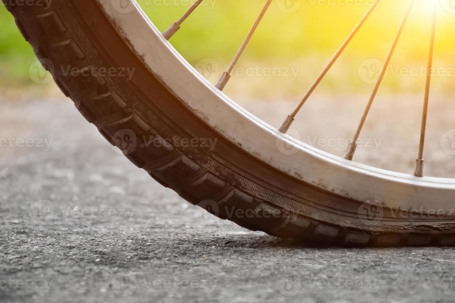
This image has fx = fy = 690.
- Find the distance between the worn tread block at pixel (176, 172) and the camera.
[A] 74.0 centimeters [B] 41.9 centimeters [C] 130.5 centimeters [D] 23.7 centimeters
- [B]
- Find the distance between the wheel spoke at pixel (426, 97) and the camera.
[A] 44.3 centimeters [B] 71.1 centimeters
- [A]
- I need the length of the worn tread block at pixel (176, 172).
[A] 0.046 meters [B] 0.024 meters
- [B]
